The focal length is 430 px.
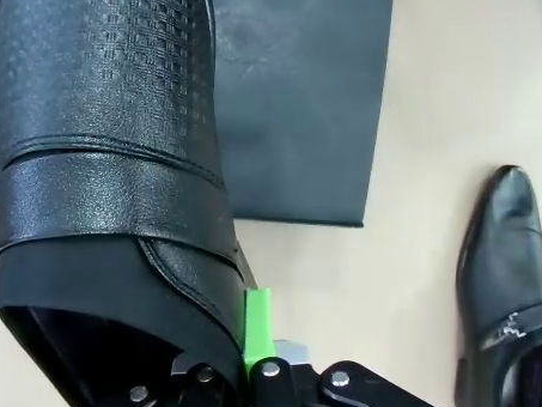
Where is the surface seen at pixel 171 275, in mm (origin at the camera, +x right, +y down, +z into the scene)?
(-24, 17, 101)

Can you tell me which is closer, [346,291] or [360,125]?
[360,125]

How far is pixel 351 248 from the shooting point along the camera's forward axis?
388 millimetres

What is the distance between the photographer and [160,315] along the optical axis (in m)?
0.098

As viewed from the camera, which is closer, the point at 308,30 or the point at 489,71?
the point at 308,30

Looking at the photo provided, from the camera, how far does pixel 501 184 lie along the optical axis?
0.390 m

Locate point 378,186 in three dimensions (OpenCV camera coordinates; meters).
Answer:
(0.099, -0.016, 0.391)

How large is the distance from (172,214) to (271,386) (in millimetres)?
49

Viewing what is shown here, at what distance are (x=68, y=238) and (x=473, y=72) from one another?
0.433 metres

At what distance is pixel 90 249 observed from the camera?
93 mm

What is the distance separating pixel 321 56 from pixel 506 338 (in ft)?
0.956

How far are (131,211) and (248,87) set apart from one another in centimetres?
20.5

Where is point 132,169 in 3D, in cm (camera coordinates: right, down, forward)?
(-3.4, -0.8, 10.2)

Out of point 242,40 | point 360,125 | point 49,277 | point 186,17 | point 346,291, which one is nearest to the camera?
point 49,277

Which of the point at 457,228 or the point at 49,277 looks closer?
the point at 49,277

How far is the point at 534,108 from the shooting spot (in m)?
0.423

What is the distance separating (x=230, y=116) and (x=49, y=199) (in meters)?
0.206

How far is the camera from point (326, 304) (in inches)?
15.17

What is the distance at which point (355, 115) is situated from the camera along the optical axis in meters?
0.303

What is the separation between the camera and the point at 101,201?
0.096 meters

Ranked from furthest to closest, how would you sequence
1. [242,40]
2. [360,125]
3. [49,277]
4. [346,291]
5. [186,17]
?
[346,291]
[360,125]
[242,40]
[186,17]
[49,277]

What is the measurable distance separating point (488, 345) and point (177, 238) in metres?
0.359

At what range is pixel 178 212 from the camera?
10.7 cm
